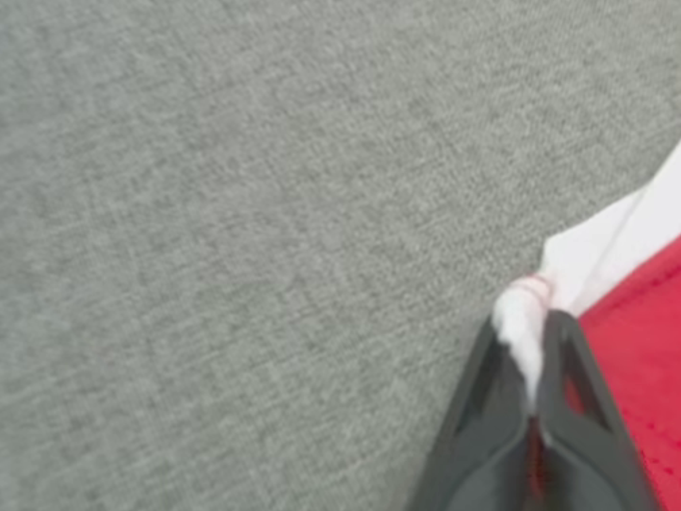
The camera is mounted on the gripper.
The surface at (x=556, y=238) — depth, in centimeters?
I'd say 10.6 cm.
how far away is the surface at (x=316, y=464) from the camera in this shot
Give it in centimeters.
Approximately 9.4 cm.
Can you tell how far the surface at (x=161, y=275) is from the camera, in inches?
I'd estimate 4.4 in.
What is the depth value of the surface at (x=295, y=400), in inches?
It's 3.9 in away.
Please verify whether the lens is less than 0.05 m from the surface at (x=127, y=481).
No.
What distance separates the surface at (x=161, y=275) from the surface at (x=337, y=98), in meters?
I'd say 0.044 m.
